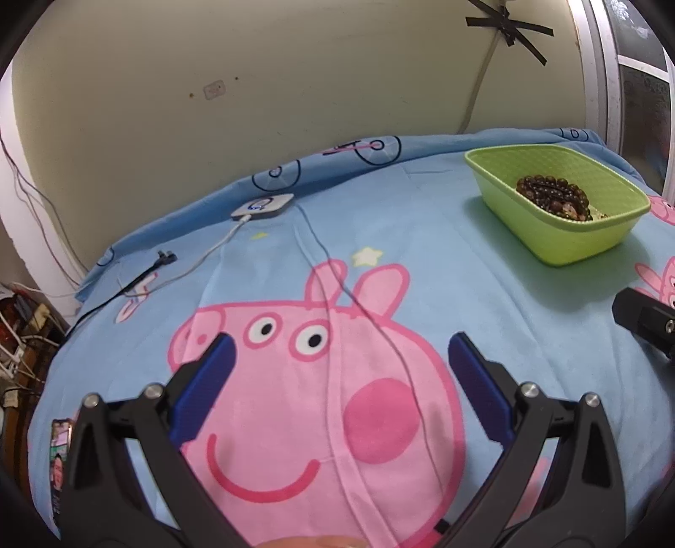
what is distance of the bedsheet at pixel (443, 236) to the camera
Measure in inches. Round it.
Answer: Close to 9 inches.
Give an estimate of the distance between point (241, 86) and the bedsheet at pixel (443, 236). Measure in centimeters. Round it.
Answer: roughly 35 centimeters
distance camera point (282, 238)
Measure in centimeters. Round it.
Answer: 29 centimeters from the camera.
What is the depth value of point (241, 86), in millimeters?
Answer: The depth is 297 millimeters.
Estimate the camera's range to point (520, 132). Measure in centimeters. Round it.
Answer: That's 33 centimeters.
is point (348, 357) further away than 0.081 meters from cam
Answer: yes
